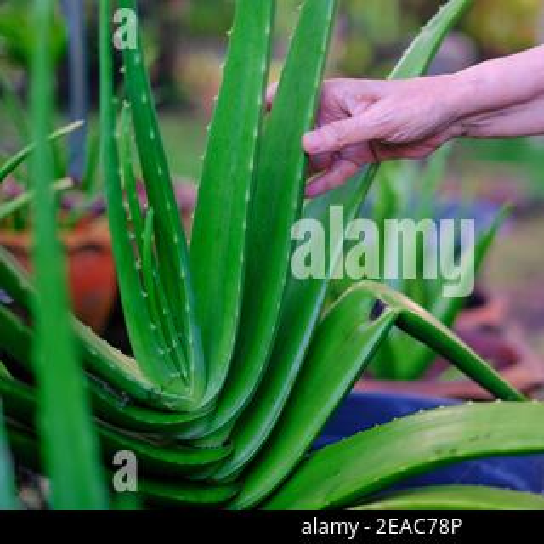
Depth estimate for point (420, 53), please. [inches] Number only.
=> 57.1
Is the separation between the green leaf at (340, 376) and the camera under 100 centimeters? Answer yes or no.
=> No.
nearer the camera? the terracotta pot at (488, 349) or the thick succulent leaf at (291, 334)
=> thick succulent leaf
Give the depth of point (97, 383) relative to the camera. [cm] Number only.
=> 122.4
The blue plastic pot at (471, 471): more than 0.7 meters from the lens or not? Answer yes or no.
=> Yes.
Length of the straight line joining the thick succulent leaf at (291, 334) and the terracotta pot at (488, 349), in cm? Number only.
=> 75.6
